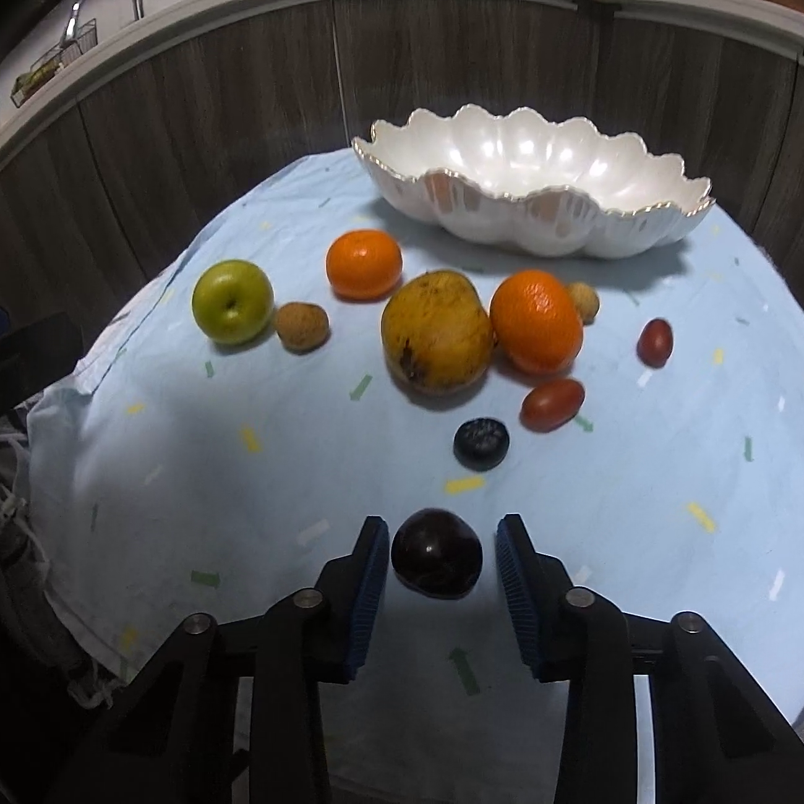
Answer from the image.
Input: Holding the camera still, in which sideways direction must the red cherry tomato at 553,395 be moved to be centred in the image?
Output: Left.
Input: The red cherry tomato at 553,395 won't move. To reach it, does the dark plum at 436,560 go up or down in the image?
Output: Up.
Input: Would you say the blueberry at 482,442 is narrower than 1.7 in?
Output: Yes.
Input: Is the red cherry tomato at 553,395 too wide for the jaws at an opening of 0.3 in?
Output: Yes.
